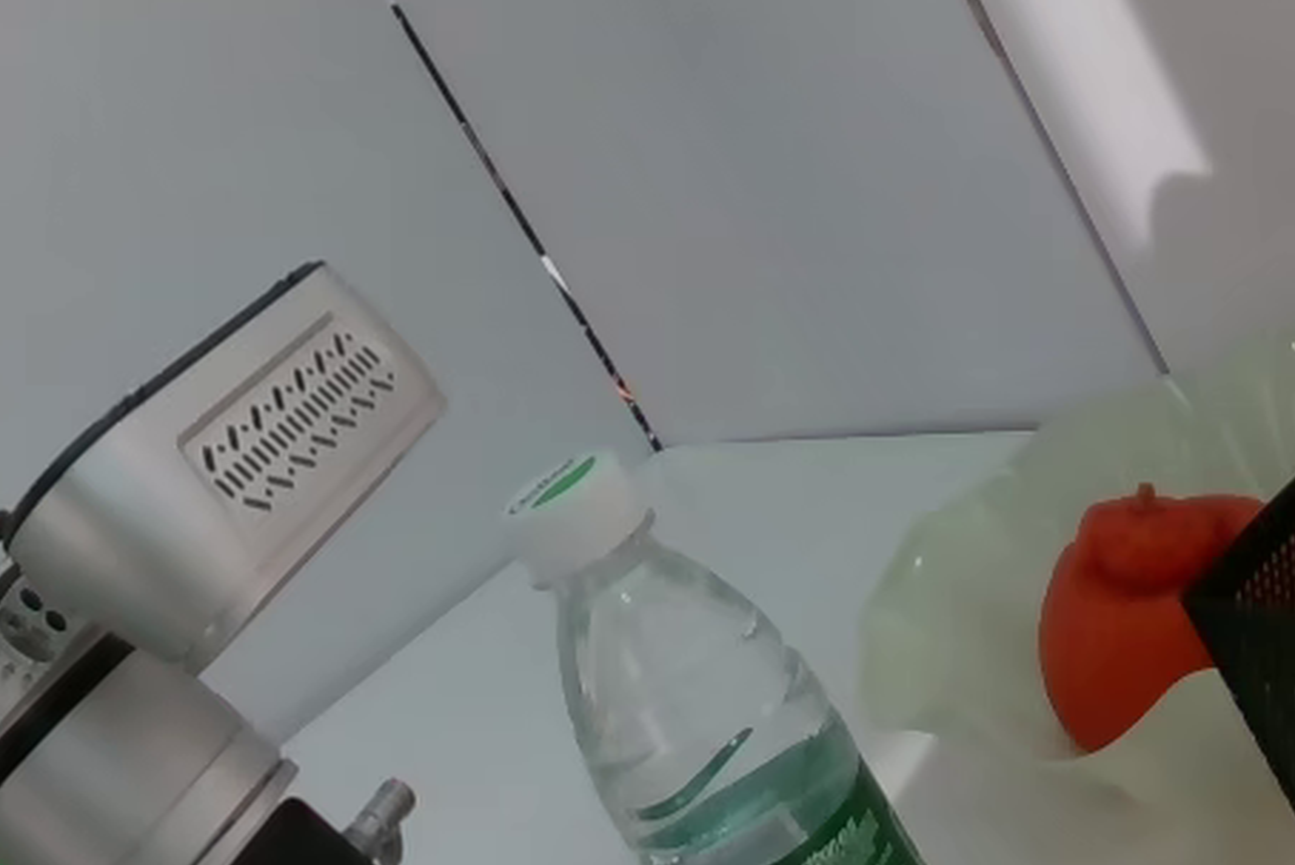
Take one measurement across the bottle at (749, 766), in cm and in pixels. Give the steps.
Real span ≈ 5.9 cm
Edge pixels: (624, 839), (839, 714)
Span in the image = √((839 − 624)² + (839 − 714)²) = 249 px
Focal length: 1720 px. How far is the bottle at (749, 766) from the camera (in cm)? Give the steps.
Distance = focal length × real span ÷ span in the image = 1720 × 5.9 ÷ 249 = 40.8 cm
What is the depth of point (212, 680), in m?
0.929
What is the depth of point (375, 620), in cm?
96.4
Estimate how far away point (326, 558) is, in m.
0.955
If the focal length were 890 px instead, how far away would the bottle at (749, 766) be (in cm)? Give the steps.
Distance = focal length × real span ÷ span in the image = 890 × 5.9 ÷ 249 = 21.1 cm
